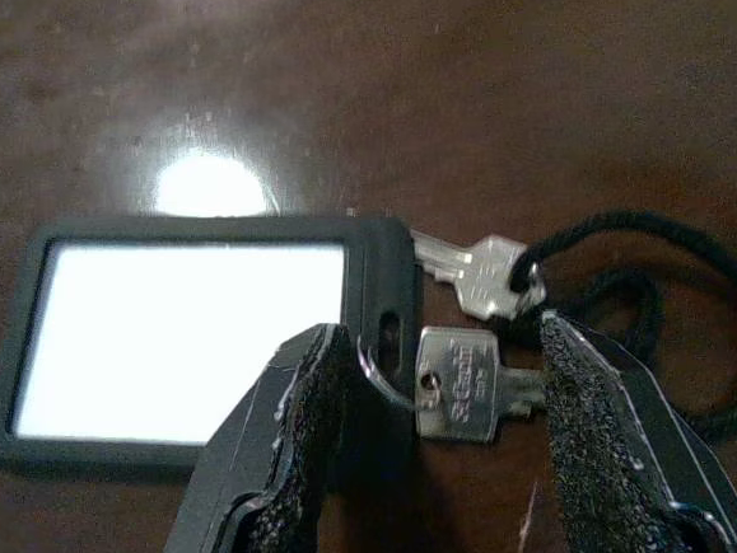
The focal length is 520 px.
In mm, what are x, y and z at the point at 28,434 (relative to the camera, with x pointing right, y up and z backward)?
(-81, -38, -123)

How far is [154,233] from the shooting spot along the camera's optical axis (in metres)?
0.134

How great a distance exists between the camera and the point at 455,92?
140 millimetres

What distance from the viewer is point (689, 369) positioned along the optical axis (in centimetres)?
11.6

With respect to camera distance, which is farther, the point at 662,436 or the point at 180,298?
the point at 180,298

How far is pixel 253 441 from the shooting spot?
72mm

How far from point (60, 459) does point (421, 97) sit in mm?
129

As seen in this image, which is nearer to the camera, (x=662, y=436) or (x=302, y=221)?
(x=662, y=436)

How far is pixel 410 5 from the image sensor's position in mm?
148

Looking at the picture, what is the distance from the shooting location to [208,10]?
155 mm

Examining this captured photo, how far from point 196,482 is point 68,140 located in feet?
0.395

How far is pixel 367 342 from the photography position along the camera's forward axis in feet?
0.393

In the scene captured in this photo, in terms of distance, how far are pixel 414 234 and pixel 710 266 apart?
2.90 inches

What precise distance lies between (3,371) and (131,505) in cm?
4.6

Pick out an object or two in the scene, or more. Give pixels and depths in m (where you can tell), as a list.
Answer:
- keys (475, 336): 0.120 m
- looped black cord (687, 304)
- dark grey rectangular tag (189, 336): 0.124 m

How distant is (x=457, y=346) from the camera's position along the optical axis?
11.9cm

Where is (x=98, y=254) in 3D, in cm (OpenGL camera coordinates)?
(-7.1, 0.6, -13.5)
